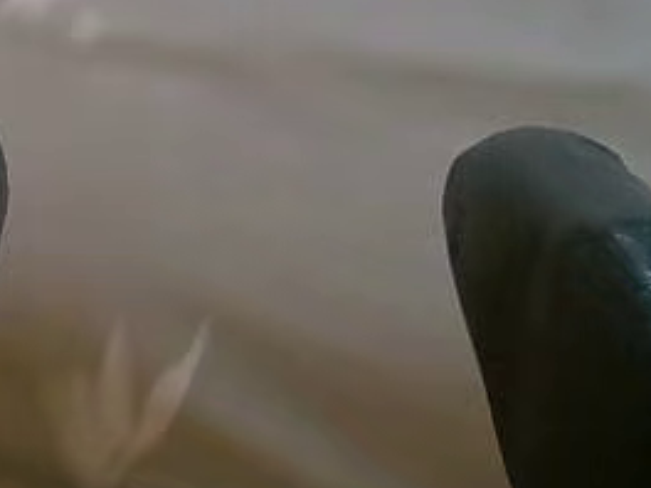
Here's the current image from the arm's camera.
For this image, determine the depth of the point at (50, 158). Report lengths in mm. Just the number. 305
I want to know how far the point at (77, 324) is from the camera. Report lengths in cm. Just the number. 30.1
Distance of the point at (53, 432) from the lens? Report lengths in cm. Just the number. 31.0
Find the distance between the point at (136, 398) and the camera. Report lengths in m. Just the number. 0.308
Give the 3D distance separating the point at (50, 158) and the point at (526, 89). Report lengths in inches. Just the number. 6.4
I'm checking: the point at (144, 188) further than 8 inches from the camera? yes
